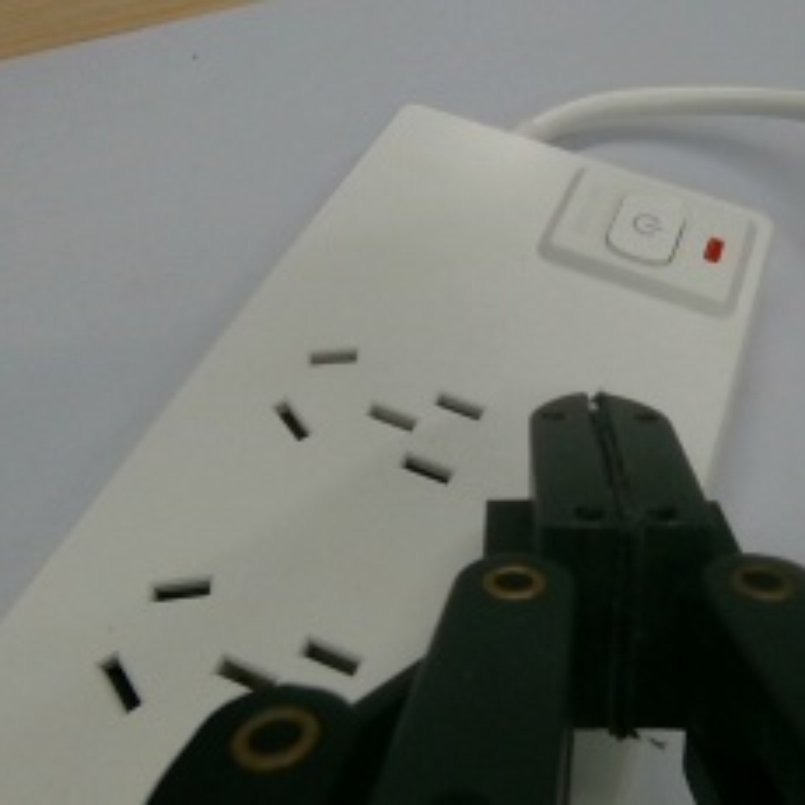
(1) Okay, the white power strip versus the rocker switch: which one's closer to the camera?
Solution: The white power strip.
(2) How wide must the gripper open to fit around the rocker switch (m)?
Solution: 0.012 meters.
